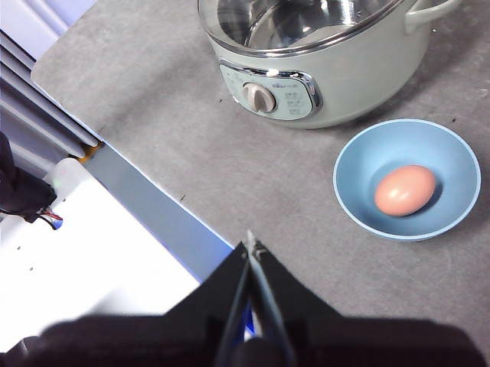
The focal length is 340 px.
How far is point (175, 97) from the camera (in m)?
0.54
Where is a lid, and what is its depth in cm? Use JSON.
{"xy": [266, 28], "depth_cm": 47.0}
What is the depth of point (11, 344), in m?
0.44
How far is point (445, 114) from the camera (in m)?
0.38
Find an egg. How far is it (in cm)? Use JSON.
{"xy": [407, 187], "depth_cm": 32.1}
